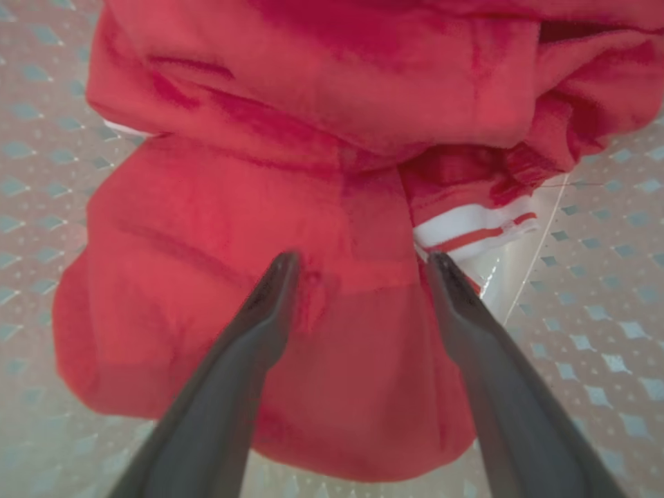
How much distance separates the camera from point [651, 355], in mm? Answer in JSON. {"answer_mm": 81}
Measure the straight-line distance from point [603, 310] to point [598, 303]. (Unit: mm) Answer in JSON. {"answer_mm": 3}
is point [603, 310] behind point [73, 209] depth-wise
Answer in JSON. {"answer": false}
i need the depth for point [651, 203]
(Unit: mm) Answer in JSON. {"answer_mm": 94}
